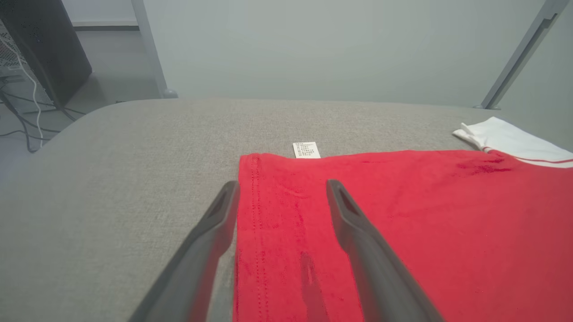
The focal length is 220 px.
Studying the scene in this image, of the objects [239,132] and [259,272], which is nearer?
[259,272]

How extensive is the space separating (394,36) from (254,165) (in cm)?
50.6

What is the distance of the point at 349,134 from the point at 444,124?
147 millimetres

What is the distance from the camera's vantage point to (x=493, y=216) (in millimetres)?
176

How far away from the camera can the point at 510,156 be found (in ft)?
0.790

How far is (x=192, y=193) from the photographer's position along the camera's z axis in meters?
0.193

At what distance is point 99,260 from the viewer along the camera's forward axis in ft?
0.489

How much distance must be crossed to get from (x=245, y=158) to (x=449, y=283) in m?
0.184

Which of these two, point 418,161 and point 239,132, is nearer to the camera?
point 418,161

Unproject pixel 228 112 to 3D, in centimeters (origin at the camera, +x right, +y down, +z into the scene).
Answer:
(-7.9, -6.3, 31.0)

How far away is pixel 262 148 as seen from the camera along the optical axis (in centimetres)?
24.3

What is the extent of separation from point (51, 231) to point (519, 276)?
341 mm

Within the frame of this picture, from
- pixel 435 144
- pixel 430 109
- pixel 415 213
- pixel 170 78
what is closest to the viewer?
pixel 415 213

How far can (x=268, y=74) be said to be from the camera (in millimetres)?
552

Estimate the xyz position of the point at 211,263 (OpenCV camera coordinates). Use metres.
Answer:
(-0.023, 0.034, 0.071)

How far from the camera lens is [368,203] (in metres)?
0.187

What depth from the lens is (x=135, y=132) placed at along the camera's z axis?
0.267 m

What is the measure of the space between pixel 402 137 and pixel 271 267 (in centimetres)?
22.0

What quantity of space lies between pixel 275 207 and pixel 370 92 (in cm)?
53.4

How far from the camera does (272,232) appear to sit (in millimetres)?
165

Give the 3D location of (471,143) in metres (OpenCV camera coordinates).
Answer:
(0.230, -0.017, 0.264)

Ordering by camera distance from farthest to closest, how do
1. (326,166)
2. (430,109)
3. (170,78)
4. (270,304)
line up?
(170,78)
(430,109)
(326,166)
(270,304)

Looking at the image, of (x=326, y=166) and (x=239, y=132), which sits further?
(x=239, y=132)
